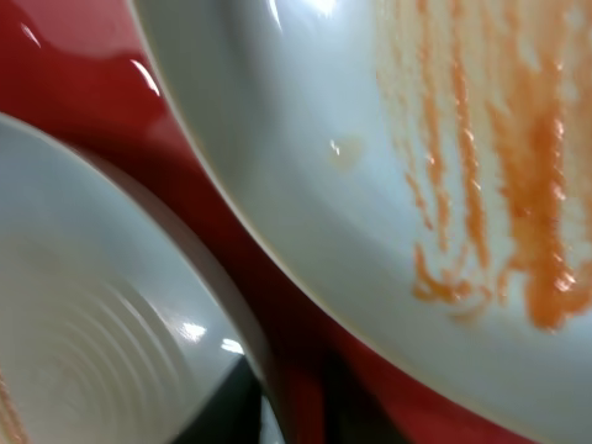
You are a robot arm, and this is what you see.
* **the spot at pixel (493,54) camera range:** 0.068 m
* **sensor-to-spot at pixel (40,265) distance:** 0.126 m
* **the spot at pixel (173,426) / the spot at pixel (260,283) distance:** 0.059 m
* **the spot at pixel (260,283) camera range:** 0.101 m
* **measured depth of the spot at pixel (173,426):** 0.122 m
